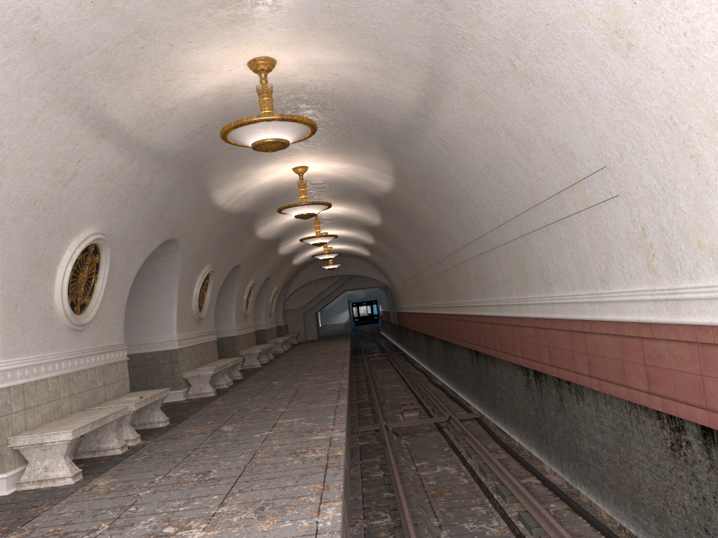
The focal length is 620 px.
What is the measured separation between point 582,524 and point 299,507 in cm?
326

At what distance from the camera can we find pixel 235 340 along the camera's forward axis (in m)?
17.8

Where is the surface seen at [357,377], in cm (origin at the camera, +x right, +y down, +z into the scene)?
(-6, 377, 2163)

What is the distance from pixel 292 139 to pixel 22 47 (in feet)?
8.60

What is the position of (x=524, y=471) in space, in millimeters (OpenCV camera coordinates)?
(2146, 2638, 8080)

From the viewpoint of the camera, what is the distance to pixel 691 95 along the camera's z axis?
3438 mm

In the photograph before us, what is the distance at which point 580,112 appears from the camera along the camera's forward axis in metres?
4.63

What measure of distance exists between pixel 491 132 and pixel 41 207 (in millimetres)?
4560

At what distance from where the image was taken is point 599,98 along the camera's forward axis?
169 inches

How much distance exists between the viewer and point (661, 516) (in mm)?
5098

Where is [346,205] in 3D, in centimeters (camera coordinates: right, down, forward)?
(-32, -158, 1547)

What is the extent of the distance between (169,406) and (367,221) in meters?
8.06

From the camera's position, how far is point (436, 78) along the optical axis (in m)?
6.07

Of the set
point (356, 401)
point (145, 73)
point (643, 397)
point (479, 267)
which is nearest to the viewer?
point (643, 397)

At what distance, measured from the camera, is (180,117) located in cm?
720

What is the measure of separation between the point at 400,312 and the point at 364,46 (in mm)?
23609

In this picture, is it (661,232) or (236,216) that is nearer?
(661,232)

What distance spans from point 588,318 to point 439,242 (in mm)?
6856

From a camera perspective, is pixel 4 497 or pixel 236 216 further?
pixel 236 216

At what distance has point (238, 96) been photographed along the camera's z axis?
731cm

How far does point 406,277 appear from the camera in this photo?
21.8 m

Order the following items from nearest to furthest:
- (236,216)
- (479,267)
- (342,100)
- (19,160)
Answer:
(19,160) < (342,100) < (479,267) < (236,216)

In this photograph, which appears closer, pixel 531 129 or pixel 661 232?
pixel 661 232
